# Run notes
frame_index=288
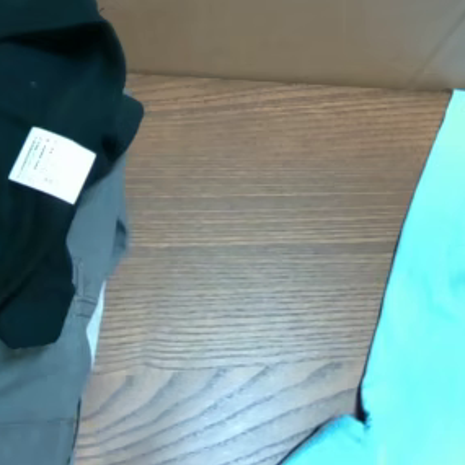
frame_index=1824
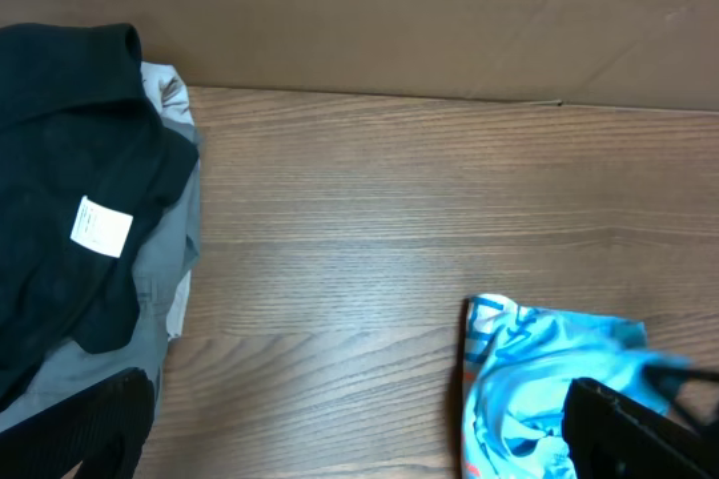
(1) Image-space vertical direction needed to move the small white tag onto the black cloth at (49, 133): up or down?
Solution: Up.
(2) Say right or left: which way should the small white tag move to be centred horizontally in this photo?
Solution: Right.
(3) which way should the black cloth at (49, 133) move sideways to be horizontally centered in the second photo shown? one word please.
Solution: Right.
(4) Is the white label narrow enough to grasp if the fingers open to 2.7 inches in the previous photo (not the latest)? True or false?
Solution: True.
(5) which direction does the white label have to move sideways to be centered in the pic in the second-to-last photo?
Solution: Right.
